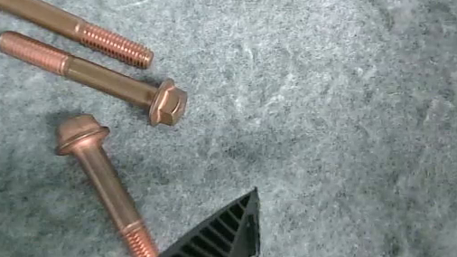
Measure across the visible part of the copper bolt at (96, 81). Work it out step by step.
Real size: about 6.9 cm
Endpoints: (17, 58), (184, 108)
Size in pixels = sqrt((184 - 17)^2 + (108 - 58)^2) = 174 px
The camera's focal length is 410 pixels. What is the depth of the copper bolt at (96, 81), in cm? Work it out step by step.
Distance from the camera = focal length * real size / size in pixels = 410 * 6.9 / 174 = 16.3 cm
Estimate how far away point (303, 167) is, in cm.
18.3
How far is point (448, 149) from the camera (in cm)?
20.1
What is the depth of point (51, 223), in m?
0.156
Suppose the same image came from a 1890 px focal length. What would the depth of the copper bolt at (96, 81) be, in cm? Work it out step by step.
Distance from the camera = focal length * real size / size in pixels = 1890 * 6.9 / 174 = 74.9 cm
